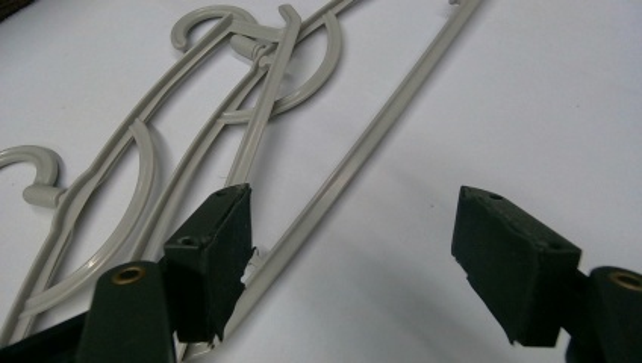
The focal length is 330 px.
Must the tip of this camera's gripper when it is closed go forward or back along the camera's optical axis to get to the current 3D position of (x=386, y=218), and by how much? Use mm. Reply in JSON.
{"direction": "forward", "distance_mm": 66}

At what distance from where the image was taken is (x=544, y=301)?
0.223 ft

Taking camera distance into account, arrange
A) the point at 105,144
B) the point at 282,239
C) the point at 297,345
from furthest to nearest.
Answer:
the point at 105,144 > the point at 282,239 > the point at 297,345

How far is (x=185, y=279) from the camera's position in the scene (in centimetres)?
6.8

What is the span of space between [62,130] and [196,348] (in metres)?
0.184

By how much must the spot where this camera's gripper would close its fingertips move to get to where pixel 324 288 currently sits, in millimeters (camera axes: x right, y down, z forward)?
(-7, 47, 53)

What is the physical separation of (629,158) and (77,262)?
313 millimetres

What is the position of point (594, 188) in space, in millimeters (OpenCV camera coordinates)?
(147, 4, 175)

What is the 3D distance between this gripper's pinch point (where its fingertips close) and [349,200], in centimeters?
7.3

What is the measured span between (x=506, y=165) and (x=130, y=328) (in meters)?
0.193

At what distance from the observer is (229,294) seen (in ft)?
0.261

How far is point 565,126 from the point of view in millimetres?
194

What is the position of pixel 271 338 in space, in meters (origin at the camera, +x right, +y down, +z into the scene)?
(-0.023, 0.075, 0.157)

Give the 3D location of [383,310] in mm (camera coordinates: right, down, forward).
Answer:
(30, 62, 158)

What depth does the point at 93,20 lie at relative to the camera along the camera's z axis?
28.3cm

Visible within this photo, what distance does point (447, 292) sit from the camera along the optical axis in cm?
15.8

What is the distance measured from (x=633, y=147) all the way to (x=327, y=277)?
0.185 metres

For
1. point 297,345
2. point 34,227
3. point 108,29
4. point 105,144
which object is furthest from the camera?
point 108,29

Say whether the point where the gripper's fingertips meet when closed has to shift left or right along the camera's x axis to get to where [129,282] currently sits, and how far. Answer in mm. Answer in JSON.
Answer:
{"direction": "left", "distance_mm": 46}

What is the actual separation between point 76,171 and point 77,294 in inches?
3.25

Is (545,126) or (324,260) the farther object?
(545,126)

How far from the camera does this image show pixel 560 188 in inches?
6.95

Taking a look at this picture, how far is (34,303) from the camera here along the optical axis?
169mm

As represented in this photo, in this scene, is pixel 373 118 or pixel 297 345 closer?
pixel 297 345

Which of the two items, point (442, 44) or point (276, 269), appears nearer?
point (276, 269)

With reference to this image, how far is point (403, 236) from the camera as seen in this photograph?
0.173m

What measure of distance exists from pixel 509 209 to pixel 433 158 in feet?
0.371
